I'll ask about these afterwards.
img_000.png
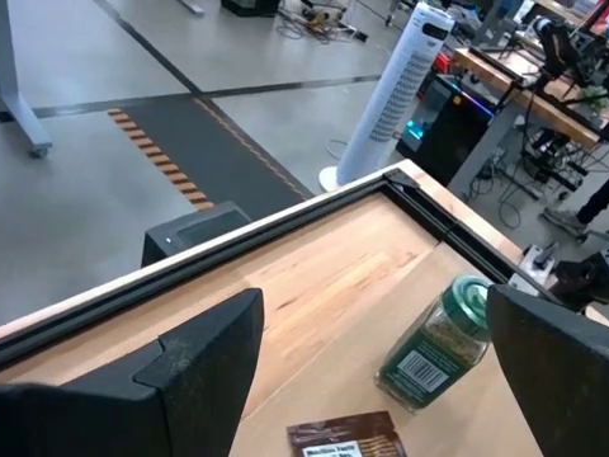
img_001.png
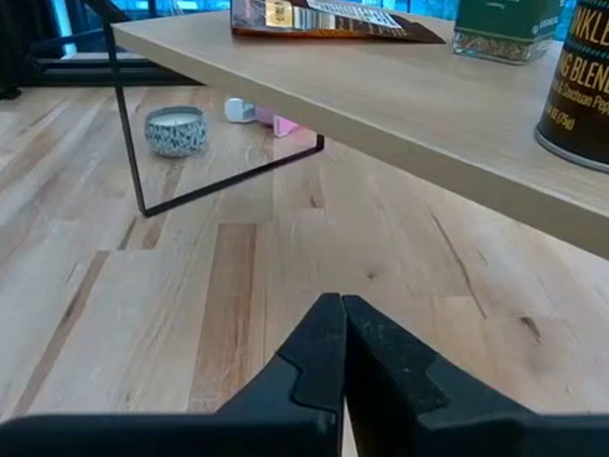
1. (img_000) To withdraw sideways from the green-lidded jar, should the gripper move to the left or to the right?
left
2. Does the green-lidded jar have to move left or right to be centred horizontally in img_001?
left
